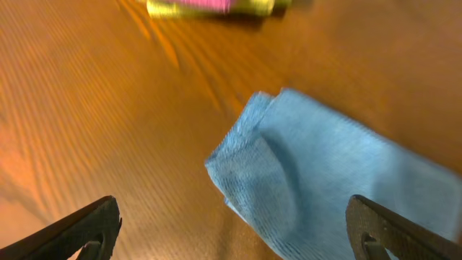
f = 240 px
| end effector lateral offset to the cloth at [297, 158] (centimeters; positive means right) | 5.0 |
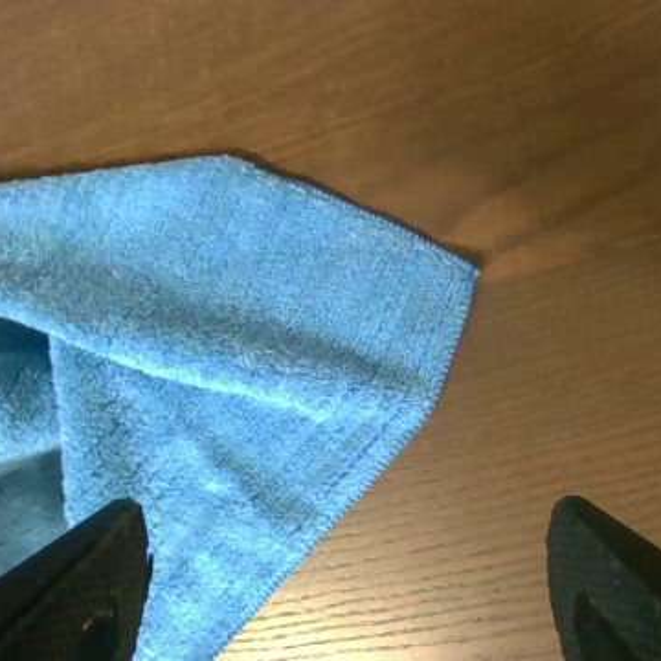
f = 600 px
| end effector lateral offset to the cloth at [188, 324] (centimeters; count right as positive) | -6.8 |
